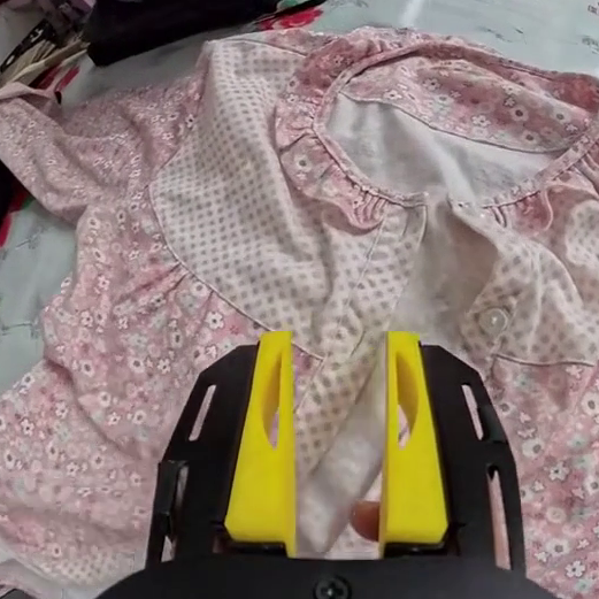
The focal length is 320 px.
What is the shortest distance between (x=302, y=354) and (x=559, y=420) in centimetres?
16.4

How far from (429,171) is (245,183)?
135 mm

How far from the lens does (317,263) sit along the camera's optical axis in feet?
0.689

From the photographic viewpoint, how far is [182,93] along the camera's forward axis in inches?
12.28

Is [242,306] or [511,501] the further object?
[242,306]

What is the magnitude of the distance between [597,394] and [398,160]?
0.204 metres

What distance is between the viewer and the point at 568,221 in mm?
168

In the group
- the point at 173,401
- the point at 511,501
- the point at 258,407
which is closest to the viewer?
the point at 511,501

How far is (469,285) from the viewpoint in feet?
0.575

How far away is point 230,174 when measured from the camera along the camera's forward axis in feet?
0.814

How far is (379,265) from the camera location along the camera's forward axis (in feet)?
0.647

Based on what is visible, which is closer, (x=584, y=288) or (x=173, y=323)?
(x=584, y=288)

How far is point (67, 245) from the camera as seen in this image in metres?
0.306

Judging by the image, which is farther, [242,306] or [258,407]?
[242,306]

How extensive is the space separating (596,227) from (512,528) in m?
0.217

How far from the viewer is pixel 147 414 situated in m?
0.219

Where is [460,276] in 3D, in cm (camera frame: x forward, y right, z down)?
(17.9, 9.6, -1.6)

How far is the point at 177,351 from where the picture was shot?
222 millimetres

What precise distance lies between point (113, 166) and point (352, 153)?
0.253m

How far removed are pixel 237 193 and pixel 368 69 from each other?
161 mm

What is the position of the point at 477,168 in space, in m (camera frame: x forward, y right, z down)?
(0.196, 0.122, -0.095)

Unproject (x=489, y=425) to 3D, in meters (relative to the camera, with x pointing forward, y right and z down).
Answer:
(0.071, 0.050, 0.032)

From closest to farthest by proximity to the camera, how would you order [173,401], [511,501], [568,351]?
[511,501] < [568,351] < [173,401]
